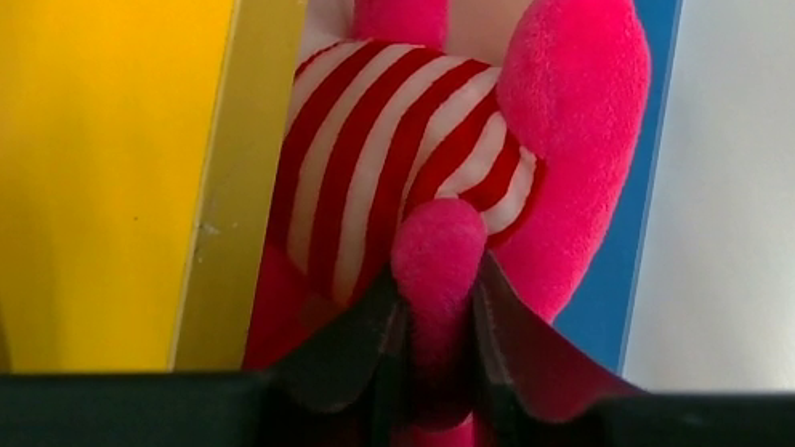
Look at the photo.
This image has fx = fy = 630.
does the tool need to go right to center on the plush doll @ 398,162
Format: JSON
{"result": false}
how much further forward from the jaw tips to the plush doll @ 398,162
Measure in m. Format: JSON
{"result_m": 0.014}
